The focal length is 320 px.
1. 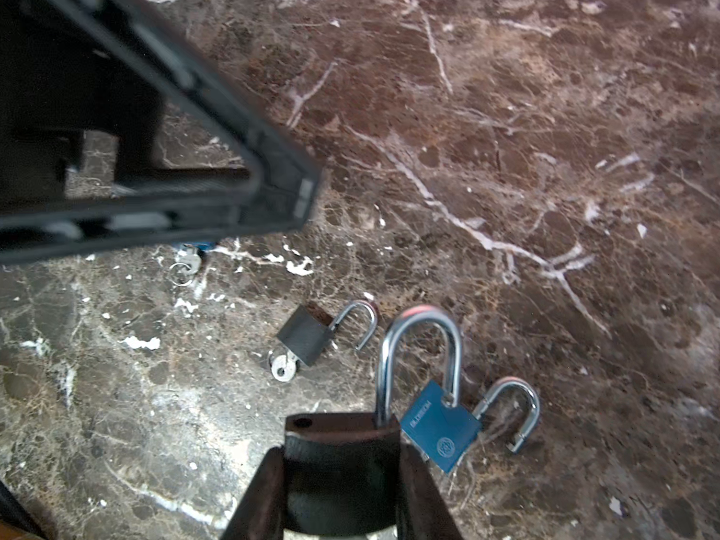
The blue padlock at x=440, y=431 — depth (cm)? about 19.1 cm
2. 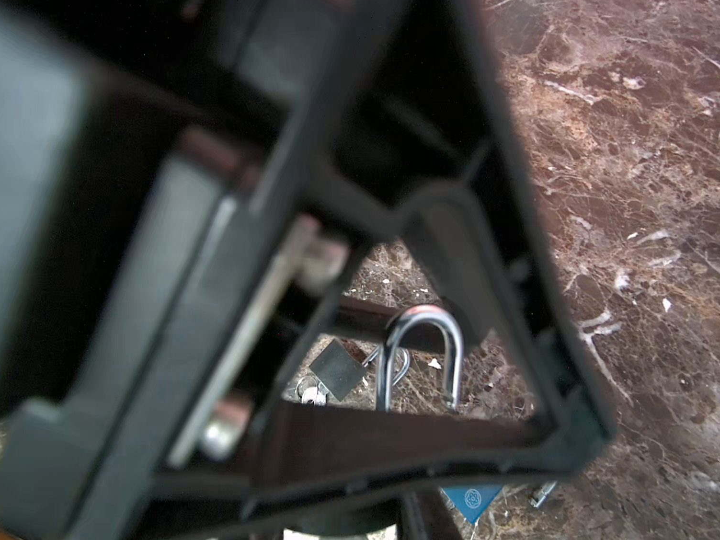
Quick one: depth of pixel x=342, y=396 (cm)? about 21.6 cm
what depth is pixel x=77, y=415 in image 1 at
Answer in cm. about 22.9 cm
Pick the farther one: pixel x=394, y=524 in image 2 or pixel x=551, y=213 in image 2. pixel x=551, y=213 in image 2
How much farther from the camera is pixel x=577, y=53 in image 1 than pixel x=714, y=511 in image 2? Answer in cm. 6.2 cm
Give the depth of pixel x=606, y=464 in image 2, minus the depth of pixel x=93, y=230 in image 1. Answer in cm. 15.4 cm
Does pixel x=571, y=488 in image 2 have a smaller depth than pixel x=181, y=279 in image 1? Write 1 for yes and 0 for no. 1
